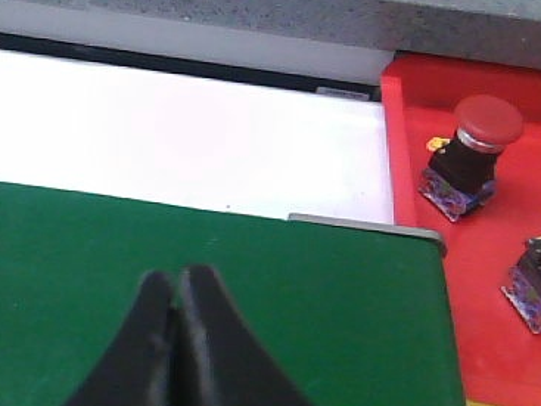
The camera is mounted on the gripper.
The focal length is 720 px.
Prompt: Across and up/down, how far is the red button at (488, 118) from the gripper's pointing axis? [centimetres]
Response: 17.2 to the right, 6.9 down

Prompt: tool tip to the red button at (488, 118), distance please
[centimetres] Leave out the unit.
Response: 34.5

